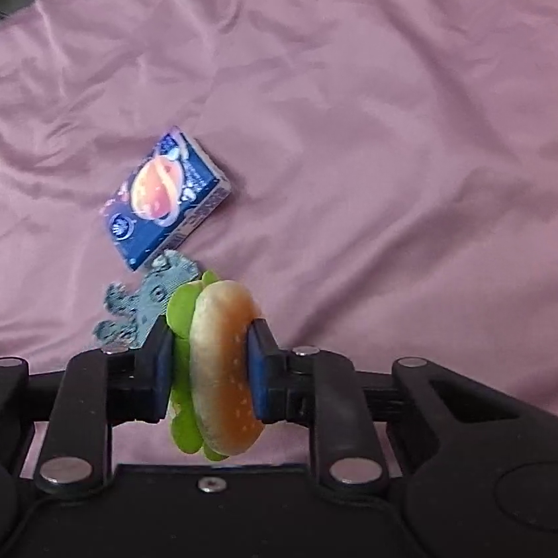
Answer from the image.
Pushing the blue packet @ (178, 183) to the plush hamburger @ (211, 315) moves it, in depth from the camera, closer
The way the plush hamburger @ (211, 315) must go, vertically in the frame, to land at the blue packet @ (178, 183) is up.
